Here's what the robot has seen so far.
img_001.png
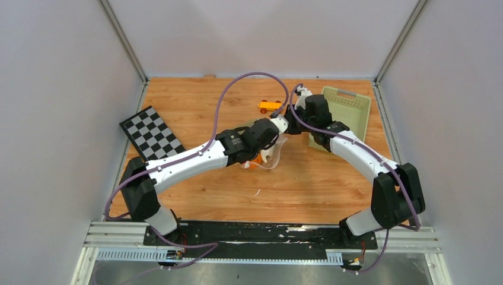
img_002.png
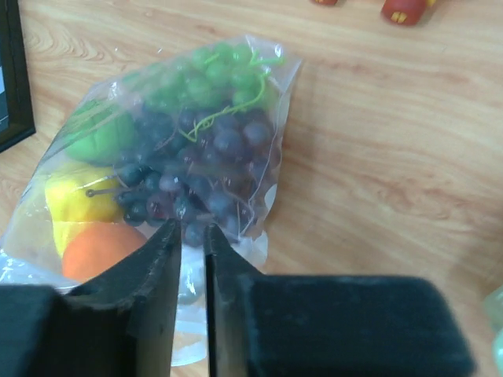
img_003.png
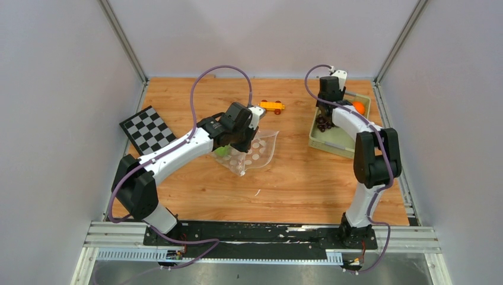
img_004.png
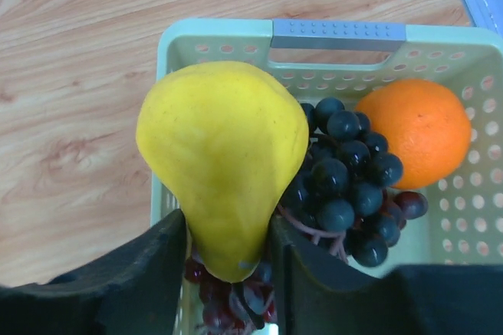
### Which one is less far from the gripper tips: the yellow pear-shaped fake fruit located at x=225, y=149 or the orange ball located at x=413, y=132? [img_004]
It's the yellow pear-shaped fake fruit.

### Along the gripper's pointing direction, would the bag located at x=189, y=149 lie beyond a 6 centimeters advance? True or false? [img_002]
true

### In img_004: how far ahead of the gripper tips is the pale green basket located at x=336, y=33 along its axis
Looks like 10.3 centimeters.

